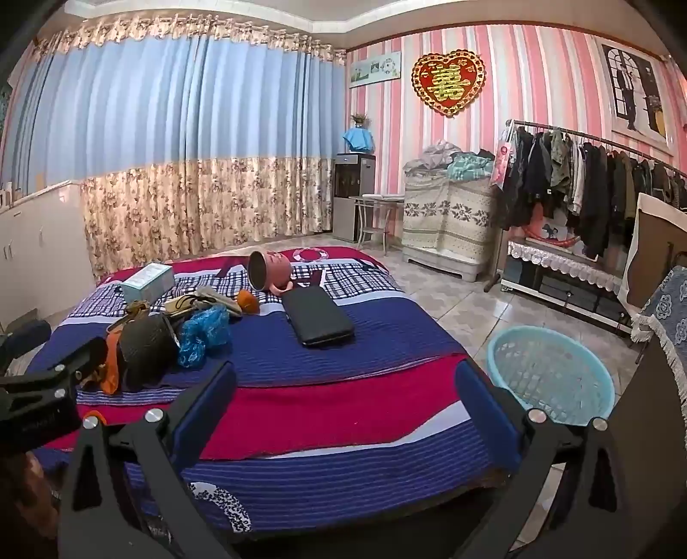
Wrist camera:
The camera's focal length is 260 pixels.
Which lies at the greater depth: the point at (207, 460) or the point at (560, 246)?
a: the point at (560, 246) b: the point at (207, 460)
a: the point at (560, 246)
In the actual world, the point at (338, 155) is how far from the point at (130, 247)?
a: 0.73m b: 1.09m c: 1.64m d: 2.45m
d: 2.45m
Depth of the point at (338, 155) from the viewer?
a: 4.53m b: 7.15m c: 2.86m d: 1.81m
c: 2.86m
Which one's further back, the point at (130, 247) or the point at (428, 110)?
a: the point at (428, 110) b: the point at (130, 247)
a: the point at (428, 110)
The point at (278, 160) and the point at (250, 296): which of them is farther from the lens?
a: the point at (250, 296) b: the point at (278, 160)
b: the point at (278, 160)
